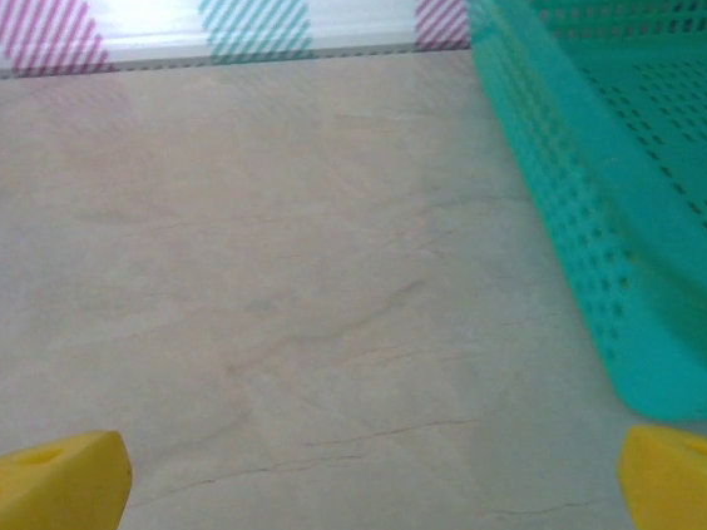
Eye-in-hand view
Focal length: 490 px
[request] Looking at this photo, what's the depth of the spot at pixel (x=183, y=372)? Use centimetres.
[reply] 20.2 cm
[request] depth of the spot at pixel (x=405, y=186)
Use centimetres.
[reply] 27.8 cm
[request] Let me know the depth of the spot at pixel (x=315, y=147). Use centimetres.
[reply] 31.0 cm
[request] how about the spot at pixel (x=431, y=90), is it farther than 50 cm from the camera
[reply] no
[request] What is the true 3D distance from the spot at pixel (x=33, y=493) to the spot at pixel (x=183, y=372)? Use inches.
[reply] 5.3 in
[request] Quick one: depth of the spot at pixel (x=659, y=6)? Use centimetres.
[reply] 35.4 cm
